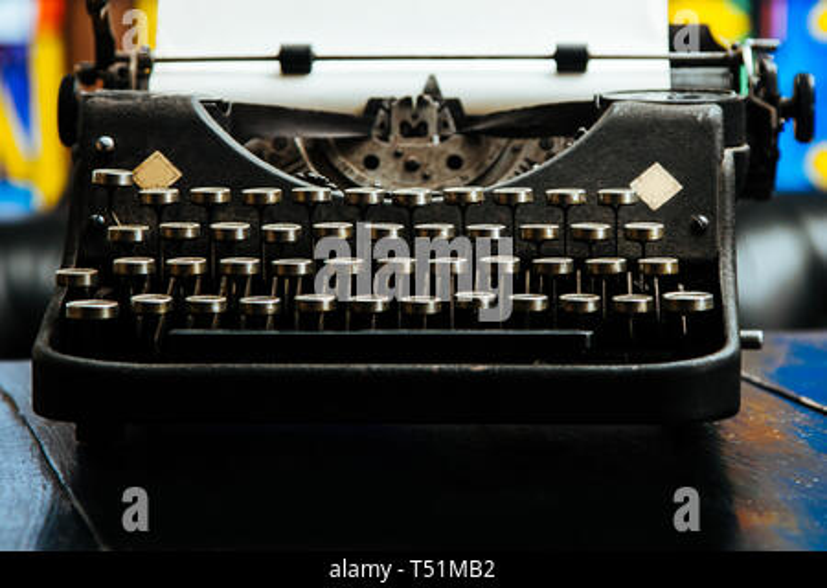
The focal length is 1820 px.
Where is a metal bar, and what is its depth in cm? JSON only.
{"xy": [462, 57], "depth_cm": 86.8}
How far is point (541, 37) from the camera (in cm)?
88.8
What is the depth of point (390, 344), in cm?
66.0
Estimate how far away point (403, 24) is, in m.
0.907
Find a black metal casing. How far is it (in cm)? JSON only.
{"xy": [408, 379], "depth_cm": 64.6}
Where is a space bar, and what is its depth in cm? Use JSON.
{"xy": [377, 348], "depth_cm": 66.1}
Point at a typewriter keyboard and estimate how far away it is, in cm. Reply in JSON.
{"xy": [381, 280], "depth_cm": 69.1}
